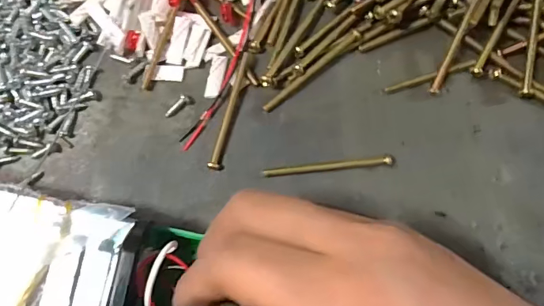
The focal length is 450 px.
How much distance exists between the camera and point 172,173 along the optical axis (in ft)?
0.693

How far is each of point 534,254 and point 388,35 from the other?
11.8 centimetres

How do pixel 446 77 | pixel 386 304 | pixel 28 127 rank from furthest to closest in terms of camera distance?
1. pixel 446 77
2. pixel 28 127
3. pixel 386 304

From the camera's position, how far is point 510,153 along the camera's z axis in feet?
0.728

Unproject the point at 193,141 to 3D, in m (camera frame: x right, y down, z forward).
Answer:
(-0.038, -0.005, 0.212)

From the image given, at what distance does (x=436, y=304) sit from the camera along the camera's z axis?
0.124m

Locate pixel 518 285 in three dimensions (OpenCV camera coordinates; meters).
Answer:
(0.106, 0.058, 0.212)

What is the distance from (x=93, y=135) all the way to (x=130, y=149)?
0.019 meters

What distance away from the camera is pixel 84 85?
0.209m

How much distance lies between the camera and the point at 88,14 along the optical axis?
0.687ft

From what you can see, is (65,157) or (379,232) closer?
(379,232)

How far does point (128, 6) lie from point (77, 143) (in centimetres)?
7.1

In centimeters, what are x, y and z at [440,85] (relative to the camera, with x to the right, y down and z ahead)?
(7.7, -3.2, 22.2)

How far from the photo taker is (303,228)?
0.141m

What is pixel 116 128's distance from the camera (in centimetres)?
21.3

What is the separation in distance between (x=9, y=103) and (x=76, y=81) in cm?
3.3

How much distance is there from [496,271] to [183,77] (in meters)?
0.166

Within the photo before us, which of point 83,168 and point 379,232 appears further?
point 83,168

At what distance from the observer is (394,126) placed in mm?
223

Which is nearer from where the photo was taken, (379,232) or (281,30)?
(379,232)

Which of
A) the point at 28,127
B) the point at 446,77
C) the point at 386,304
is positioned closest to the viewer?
the point at 386,304

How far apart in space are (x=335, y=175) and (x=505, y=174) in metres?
0.075

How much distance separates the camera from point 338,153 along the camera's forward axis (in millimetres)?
220
